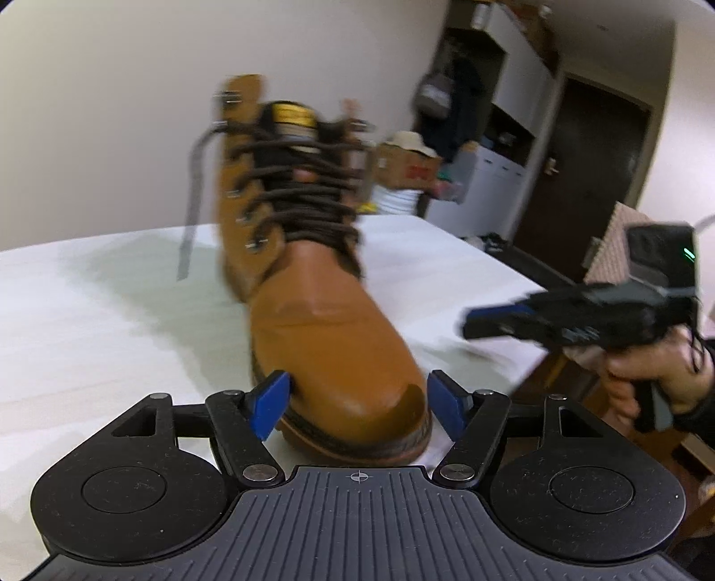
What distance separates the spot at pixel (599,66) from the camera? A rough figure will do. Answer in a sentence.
Looking through the camera, the spot at pixel (599,66) is about 100 inches away.

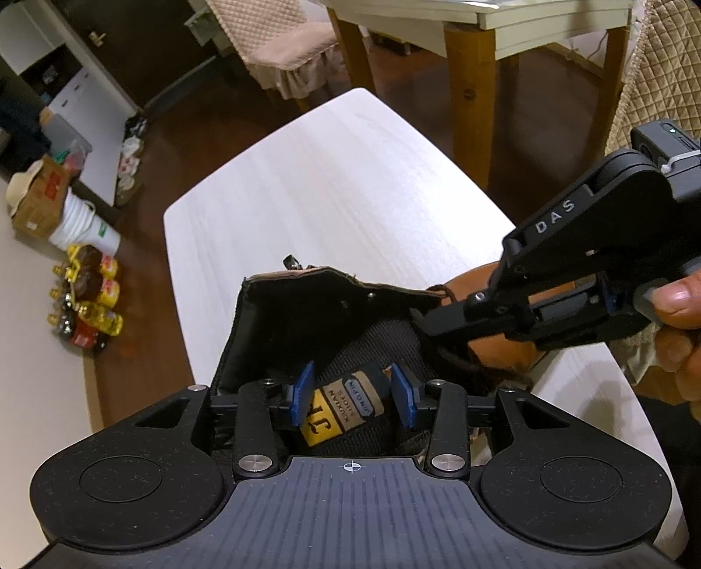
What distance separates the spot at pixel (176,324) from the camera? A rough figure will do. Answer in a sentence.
Looking through the camera, the spot at pixel (176,324) is about 47 inches away.

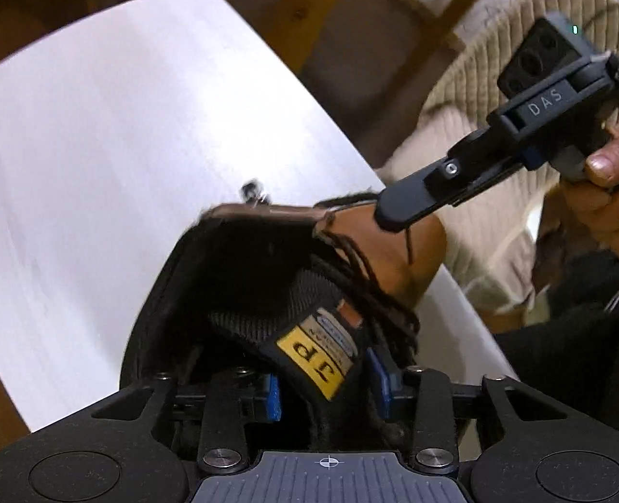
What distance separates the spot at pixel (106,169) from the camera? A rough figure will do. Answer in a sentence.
Looking through the camera, the spot at pixel (106,169) is about 11 inches away.

